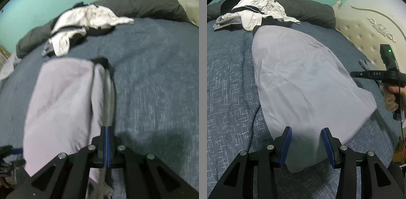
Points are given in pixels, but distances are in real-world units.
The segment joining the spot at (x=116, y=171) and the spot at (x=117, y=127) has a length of 3.1 inches.
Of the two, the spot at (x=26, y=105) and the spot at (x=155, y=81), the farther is the spot at (x=26, y=105).
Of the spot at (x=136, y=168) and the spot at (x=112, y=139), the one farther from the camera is the spot at (x=112, y=139).
